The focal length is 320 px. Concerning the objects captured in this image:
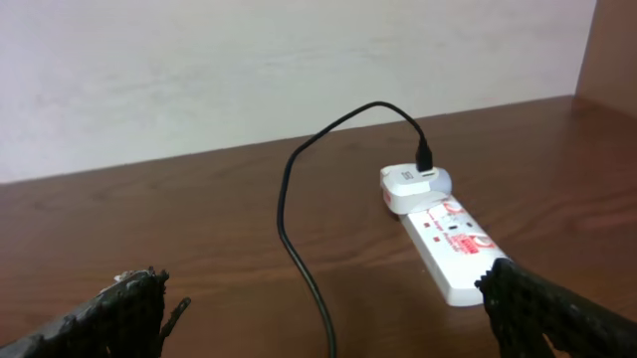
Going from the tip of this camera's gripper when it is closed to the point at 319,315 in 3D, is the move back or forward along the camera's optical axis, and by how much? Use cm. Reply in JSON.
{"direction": "forward", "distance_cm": 18.7}

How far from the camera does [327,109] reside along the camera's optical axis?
23.87 inches

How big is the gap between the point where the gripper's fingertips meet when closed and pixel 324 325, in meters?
0.200

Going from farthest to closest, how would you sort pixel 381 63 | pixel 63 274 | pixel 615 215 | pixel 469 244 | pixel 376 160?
pixel 381 63 > pixel 376 160 > pixel 63 274 > pixel 615 215 > pixel 469 244

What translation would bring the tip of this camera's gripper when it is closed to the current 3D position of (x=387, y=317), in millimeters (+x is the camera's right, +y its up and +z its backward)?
(61, -83, -176)

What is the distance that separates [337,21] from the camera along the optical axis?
0.530 meters

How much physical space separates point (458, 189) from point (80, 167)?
66.9cm

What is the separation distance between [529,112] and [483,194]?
29.4 centimetres

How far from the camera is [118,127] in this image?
0.585 m

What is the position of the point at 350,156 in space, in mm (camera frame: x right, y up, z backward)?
(57, 33, -523)

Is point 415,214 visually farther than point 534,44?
No

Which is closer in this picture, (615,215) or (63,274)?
(615,215)

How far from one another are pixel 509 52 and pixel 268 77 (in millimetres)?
439

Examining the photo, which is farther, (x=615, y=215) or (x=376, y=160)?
(x=376, y=160)

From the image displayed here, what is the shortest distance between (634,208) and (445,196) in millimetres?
207

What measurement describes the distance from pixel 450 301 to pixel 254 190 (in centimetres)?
30.1

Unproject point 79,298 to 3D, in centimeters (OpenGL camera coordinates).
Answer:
(-24.8, -12.8, -33.5)

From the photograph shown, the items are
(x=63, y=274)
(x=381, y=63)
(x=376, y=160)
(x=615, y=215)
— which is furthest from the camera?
(x=381, y=63)

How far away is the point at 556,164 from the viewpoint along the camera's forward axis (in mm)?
435

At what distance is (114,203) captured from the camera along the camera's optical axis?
1.634 ft

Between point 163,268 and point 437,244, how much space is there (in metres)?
0.293

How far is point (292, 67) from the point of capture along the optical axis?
1.839ft

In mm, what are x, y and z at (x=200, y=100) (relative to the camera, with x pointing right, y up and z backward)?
(-205, 136, -574)

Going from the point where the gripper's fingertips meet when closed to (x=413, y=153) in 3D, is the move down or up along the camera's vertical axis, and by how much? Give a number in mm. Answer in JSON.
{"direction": "up", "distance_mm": 72}

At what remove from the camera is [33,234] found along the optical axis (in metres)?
0.455

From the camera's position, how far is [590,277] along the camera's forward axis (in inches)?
11.03

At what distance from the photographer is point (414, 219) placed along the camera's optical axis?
33.8 cm
